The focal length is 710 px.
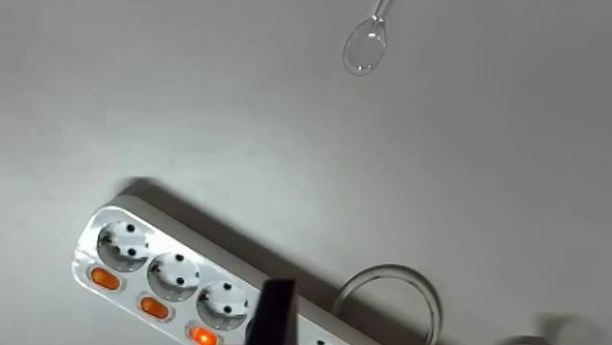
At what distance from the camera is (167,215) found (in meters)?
0.547

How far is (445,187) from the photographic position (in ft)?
1.770

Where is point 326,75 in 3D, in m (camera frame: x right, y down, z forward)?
(0.016, -0.070, 0.526)

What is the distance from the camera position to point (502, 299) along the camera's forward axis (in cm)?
55.9

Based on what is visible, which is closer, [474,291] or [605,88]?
[605,88]

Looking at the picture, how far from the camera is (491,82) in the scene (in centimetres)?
51.8

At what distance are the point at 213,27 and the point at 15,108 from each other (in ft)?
0.528

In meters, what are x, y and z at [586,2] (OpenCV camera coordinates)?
(0.198, -0.119, 0.499)

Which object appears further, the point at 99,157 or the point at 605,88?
the point at 99,157

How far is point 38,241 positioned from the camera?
1.882ft

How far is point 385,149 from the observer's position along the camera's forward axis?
53.6 centimetres

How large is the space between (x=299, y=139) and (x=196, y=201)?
0.311 feet

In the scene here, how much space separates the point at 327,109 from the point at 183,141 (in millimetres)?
111

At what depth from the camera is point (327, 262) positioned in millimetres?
561

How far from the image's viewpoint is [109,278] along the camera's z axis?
536mm

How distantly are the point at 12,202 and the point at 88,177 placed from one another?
0.064m

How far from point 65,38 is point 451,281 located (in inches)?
13.47

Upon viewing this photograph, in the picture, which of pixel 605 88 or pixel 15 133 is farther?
pixel 15 133

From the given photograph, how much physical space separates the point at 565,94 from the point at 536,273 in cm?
14.3

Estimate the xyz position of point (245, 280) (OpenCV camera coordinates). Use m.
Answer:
(-0.045, 0.081, 0.529)

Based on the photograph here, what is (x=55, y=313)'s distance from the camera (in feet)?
1.927
